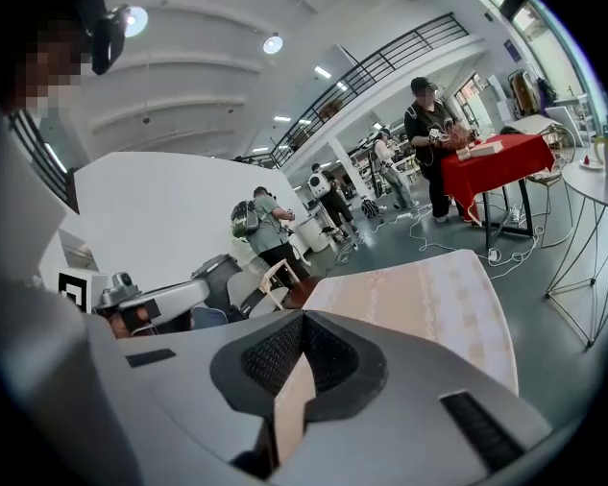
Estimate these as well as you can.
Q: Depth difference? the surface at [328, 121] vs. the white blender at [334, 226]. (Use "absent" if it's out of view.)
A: absent
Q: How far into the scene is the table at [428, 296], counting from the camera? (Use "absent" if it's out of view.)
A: 0.9 feet
